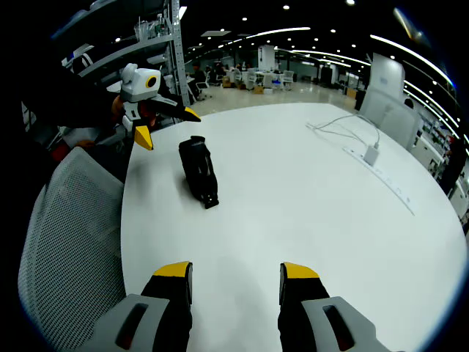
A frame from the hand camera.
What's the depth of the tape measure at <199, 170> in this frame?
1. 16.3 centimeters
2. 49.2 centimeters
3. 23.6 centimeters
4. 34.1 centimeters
3
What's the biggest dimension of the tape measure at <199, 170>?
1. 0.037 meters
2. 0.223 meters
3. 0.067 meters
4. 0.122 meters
4
